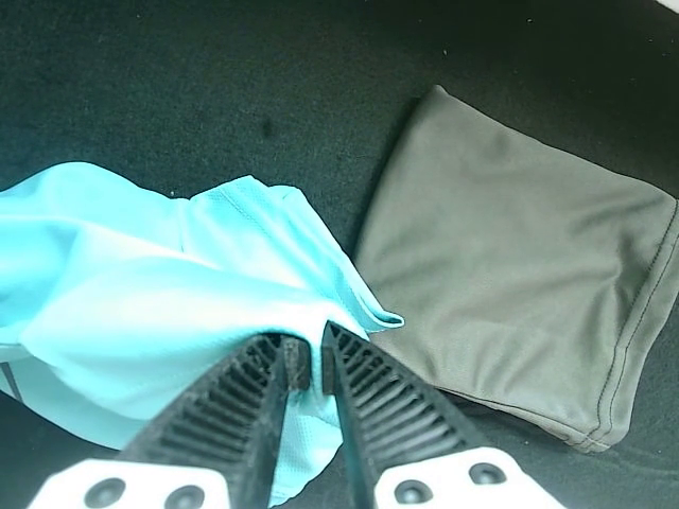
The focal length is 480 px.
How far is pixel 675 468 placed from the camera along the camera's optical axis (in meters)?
0.301

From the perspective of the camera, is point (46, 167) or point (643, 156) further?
point (643, 156)

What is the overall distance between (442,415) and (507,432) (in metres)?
0.221

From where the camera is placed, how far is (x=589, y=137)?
12.12 inches

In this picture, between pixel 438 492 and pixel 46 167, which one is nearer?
pixel 438 492

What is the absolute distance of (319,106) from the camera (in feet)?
0.897

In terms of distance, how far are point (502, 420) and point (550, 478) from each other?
4.6 centimetres

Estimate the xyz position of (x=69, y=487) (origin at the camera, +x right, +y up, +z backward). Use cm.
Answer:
(-3.9, -3.5, -7.1)

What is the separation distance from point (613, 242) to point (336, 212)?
176 millimetres

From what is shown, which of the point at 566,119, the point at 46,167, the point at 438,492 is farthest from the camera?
the point at 566,119

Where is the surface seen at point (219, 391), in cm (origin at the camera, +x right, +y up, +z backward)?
(-2.3, -2.9, -9.7)

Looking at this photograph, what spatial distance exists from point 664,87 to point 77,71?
36.2 centimetres

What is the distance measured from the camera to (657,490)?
0.298 meters

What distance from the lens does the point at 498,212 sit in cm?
28.5

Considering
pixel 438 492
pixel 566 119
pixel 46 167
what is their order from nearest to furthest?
pixel 438 492 → pixel 46 167 → pixel 566 119

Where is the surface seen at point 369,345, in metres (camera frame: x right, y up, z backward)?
(0.009, -0.023, -0.115)

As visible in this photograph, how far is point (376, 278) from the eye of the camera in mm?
261

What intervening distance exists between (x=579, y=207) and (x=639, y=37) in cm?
13.0

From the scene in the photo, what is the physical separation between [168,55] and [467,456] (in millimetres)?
252

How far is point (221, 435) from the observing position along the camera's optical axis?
0.088 meters

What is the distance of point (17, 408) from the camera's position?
233 millimetres

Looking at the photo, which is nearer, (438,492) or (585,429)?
(438,492)

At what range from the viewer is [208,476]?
0.074 meters
